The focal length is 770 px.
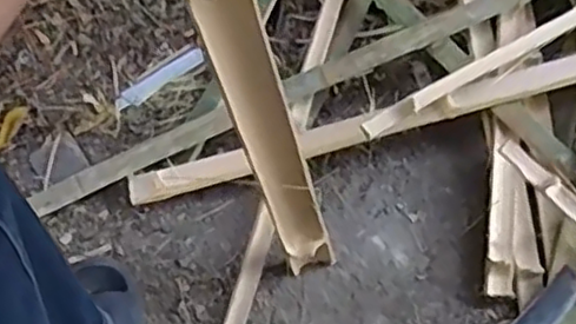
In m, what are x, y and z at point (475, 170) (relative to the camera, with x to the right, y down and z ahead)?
(0.236, 0.012, 0.980)

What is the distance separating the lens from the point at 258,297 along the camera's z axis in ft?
2.982

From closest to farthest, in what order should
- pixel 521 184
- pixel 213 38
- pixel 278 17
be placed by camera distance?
pixel 213 38
pixel 521 184
pixel 278 17

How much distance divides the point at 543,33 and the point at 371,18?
0.233 metres

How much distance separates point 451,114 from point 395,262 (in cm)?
19.3

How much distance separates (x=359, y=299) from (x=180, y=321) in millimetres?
215

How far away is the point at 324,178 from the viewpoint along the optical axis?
0.985m

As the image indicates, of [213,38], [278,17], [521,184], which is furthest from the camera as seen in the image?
[278,17]

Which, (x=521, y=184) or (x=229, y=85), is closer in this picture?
(x=229, y=85)

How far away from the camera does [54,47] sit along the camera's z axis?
104.7cm

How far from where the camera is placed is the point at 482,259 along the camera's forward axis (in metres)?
0.913

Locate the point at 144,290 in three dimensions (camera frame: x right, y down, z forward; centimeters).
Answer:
(-17.6, 15.7, 92.9)

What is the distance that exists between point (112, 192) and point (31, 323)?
0.367 metres

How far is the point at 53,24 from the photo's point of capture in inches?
41.33

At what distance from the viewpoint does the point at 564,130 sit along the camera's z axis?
3.178ft

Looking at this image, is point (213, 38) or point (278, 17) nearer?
point (213, 38)

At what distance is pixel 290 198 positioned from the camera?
802 mm

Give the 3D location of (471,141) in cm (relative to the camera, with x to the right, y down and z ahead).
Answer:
(23.6, -2.4, 99.8)

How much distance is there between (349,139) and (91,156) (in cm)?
34.3

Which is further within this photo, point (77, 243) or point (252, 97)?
point (77, 243)

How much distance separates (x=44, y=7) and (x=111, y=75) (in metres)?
0.127

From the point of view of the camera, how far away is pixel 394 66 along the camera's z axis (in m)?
1.056

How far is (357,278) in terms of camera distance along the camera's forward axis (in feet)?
3.021
